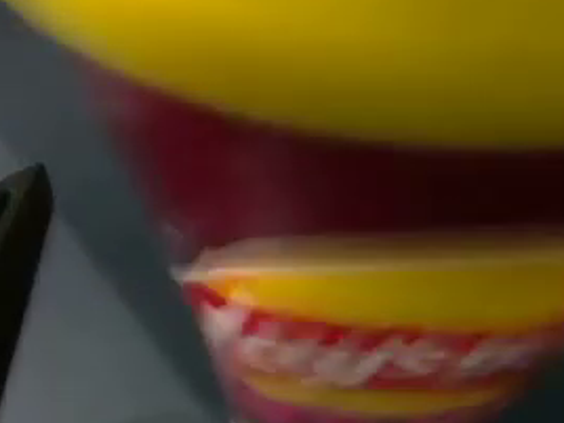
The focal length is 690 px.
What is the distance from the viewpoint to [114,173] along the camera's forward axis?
26.8 centimetres

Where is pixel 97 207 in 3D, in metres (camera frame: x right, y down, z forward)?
(-0.070, -0.001, 0.260)

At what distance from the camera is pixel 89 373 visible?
0.745 ft

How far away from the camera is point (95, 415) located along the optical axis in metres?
0.220

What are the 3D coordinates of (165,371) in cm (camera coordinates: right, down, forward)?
(-3.9, 5.3, 22.7)

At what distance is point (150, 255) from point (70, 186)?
0.045 metres

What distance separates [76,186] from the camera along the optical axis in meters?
0.265

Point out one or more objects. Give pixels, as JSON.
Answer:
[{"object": "back can", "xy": [407, 360]}]

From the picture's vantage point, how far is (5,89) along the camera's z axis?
0.291 metres

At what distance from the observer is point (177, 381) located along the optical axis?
0.225 metres

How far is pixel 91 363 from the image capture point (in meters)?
0.229

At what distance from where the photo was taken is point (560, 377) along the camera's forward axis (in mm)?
223
